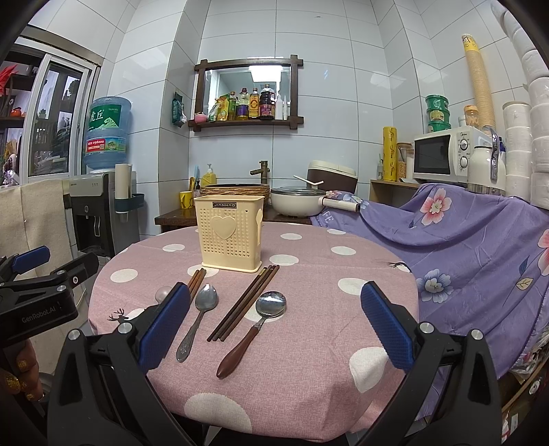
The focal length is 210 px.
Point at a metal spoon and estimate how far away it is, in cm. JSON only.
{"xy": [206, 299], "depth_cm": 30.8}
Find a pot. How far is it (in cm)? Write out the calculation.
Pixel: (294, 202)
Edges: (314, 215), (315, 189)
Apparent size = √((315 - 314)² + (215 - 189)²) = 26 px
Real size ≈ 12.6 cm
Distance = focal length × real size / apparent size = 210 × 12.6 / 26 = 101.8 cm
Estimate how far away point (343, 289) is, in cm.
36.7
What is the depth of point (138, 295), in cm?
30.7
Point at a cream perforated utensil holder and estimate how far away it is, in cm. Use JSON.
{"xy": [229, 220], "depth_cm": 42.1}
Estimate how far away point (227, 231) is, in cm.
42.8
